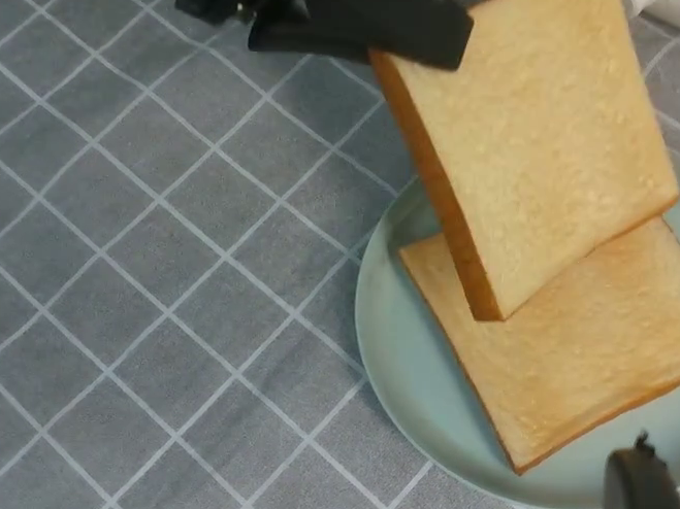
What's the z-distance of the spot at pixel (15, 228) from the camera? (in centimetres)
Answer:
approx. 48.9 cm
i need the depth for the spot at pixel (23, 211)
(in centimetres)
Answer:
approx. 49.2 cm
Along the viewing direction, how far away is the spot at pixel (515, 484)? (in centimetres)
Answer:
approx. 39.0 cm
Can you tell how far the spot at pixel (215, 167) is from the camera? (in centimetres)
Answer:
approx. 48.9 cm
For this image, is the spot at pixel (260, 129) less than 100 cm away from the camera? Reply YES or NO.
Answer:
YES
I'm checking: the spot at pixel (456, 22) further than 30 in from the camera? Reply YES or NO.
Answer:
NO
